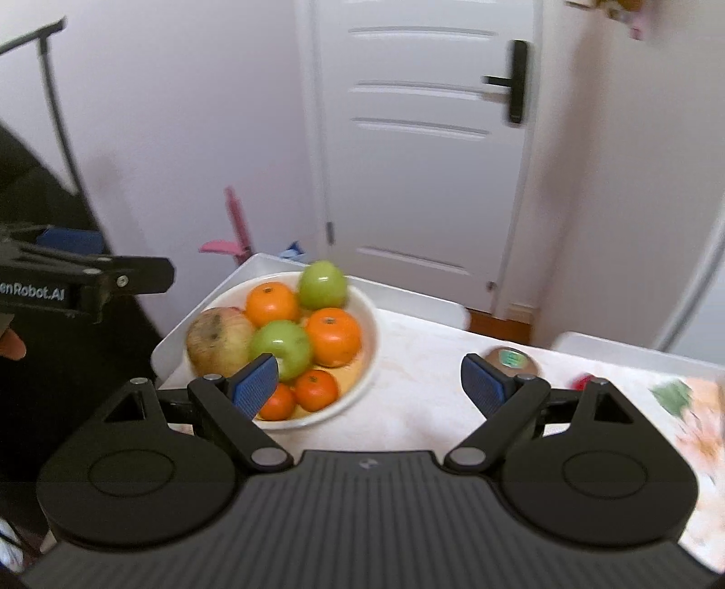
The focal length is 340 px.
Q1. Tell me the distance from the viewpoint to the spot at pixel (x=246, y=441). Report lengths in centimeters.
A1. roughly 6.1 cm

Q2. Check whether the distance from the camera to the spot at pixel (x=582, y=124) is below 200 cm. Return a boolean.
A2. true

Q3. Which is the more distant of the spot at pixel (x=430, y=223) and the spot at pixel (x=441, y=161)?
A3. the spot at pixel (x=430, y=223)

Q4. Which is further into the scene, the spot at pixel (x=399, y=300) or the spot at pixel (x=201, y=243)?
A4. the spot at pixel (x=201, y=243)

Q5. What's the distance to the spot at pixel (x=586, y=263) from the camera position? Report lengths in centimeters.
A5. roughly 74.2 cm

